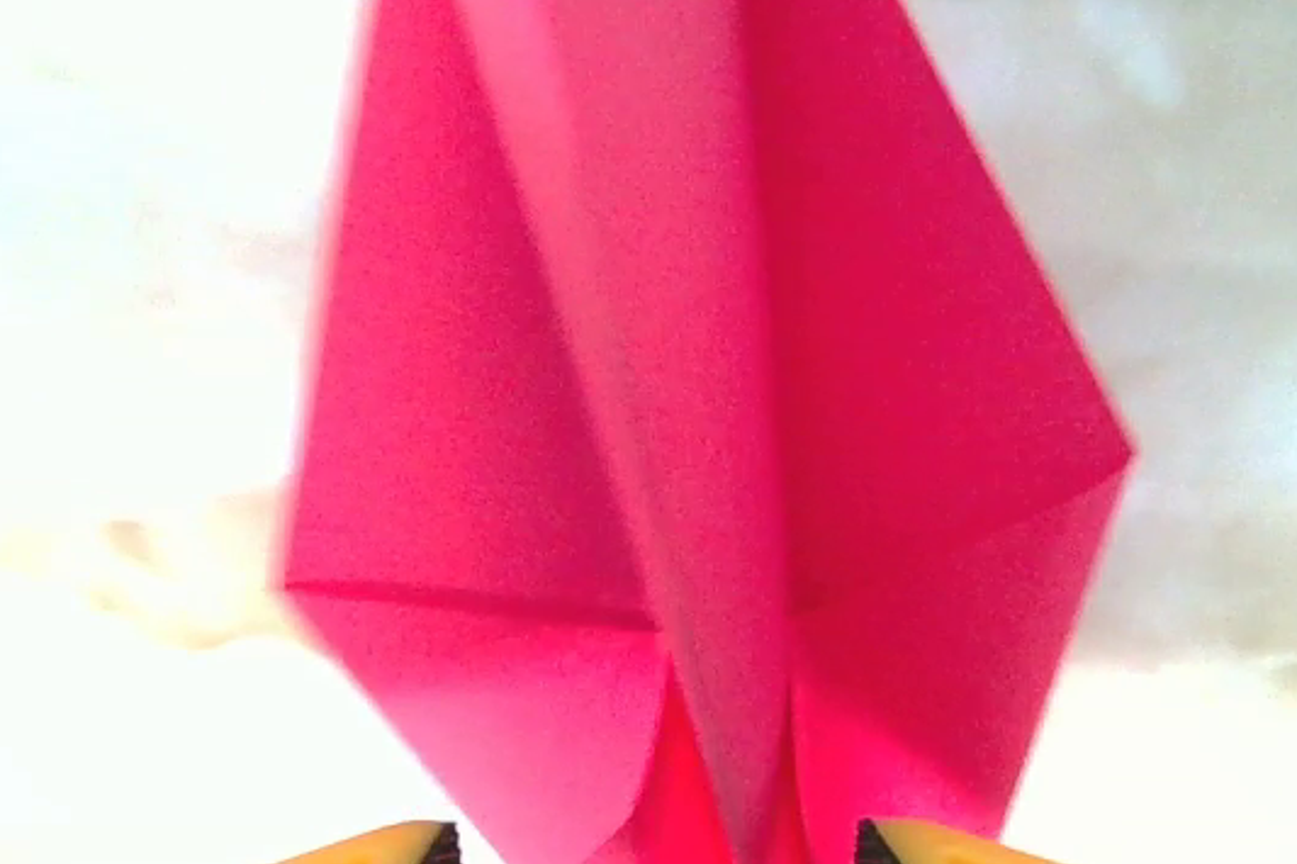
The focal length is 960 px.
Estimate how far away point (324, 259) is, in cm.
13.7
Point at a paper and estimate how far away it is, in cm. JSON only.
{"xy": [831, 361], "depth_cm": 12.5}
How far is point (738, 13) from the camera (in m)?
0.12
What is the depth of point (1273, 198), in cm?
12.0
